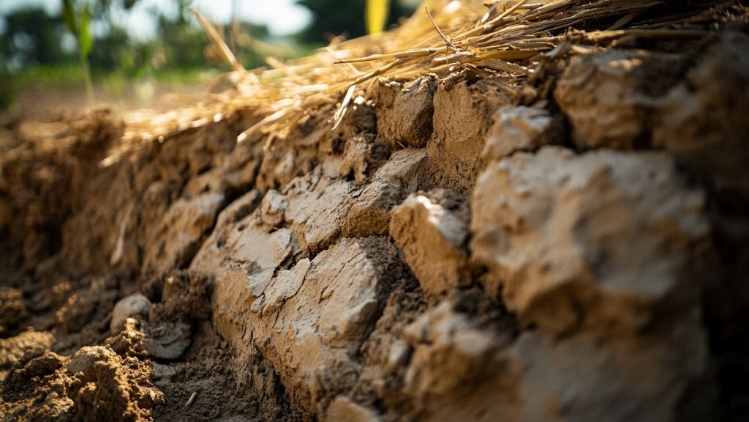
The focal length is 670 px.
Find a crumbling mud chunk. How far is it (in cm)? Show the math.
Pixel: (587, 237)
Endpoints: (472, 231), (709, 244)
Span in pixels = √((709 − 472)² + (244 − 231)²) = 237 px
Real span ≈ 13.0 cm
Depth = focal length × real span ÷ span in pixels = 670 × 13.0 ÷ 237 = 36.8 cm
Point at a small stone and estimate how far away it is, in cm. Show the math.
Pixel: (431, 242)
Endpoints: (409, 196), (454, 289)
Span in pixels = √((454 − 409)² + (289 − 196)²) = 103 px
Real span ≈ 6.8 cm
Depth = focal length × real span ÷ span in pixels = 670 × 6.8 ÷ 103 = 44.2 cm
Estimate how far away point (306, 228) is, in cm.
54.9
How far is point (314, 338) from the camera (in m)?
0.471
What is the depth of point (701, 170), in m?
0.374
